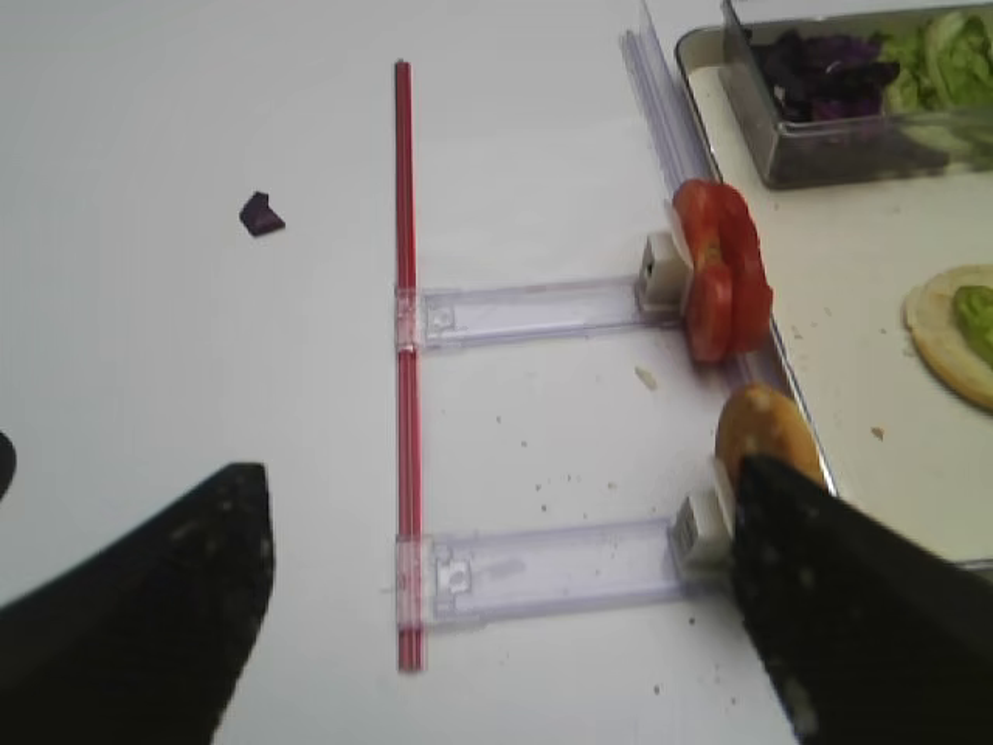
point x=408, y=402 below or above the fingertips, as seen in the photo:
Above.
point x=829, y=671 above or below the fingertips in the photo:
Below.
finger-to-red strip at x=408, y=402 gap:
26.8 centimetres.
